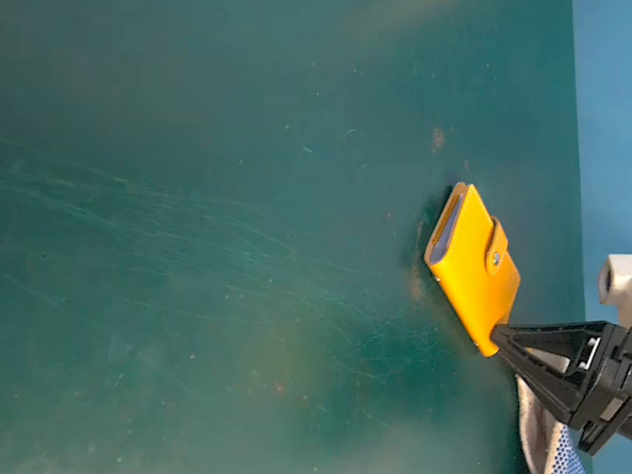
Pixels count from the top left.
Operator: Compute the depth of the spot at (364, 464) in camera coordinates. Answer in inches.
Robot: 11.7 inches
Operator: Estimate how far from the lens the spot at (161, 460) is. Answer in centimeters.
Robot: 20.8 centimeters
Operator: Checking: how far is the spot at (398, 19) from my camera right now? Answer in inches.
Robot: 14.6 inches
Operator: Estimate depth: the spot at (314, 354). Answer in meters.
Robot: 0.278 meters
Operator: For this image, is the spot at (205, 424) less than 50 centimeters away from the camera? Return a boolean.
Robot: true
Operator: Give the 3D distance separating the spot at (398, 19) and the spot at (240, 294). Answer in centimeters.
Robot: 21.8 centimeters
